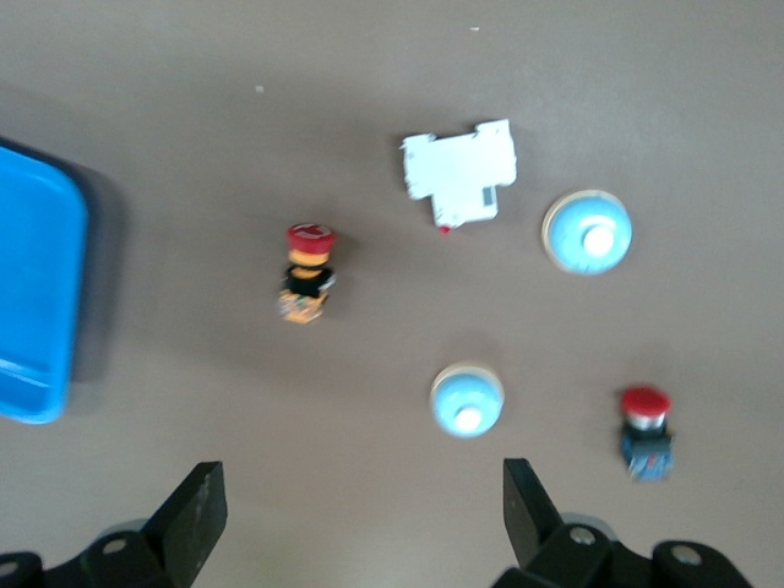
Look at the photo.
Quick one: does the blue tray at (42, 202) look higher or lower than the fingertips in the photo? Higher.
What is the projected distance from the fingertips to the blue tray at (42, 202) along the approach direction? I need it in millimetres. 264 millimeters.
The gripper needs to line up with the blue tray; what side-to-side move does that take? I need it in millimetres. 295 millimeters to the left.
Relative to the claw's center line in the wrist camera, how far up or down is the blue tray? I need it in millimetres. 112 millimeters up.
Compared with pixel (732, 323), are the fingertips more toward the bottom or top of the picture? Bottom.
